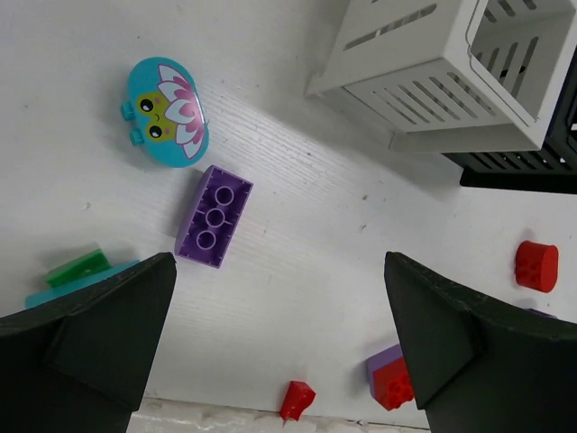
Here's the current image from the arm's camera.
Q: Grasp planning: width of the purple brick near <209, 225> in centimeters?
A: Around 3.3 cm, I'd say.
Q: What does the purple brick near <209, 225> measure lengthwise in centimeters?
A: 6.3 cm.
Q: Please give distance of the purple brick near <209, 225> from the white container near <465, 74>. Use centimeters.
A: I'd say 17.2 cm.
